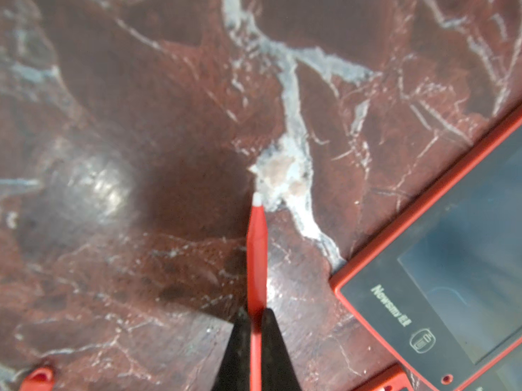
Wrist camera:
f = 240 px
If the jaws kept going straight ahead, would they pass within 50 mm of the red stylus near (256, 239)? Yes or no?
Yes

